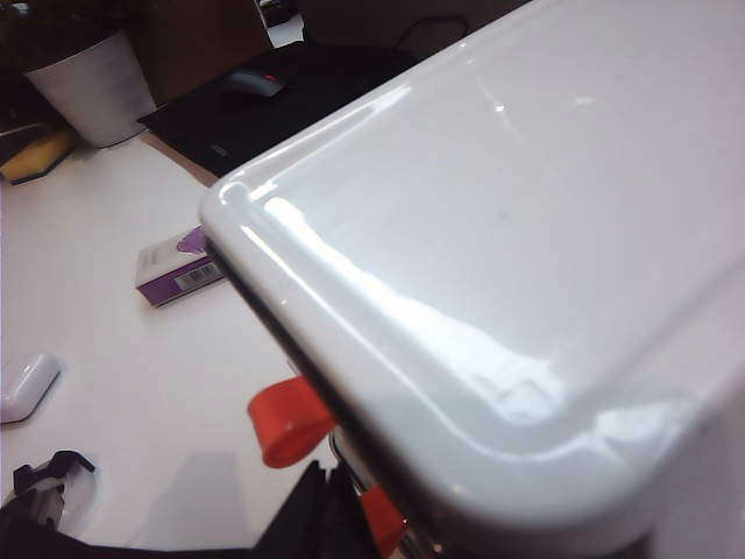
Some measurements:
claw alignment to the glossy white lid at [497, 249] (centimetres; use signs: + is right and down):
[3.0, -3.6]
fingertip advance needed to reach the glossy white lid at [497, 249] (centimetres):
2.3
